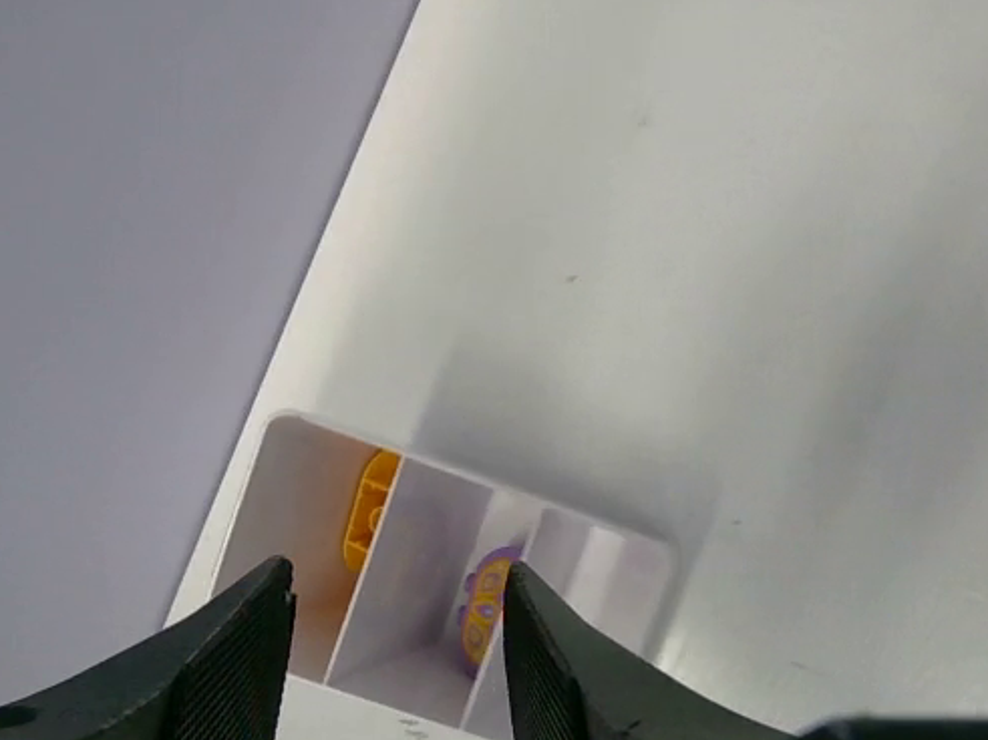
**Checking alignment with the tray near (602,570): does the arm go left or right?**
Relative to the gripper, the tray near (602,570) is on the right.

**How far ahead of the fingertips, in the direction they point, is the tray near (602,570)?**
Along where the gripper points, the separation between its tips and the tray near (602,570) is 123 millimeters.

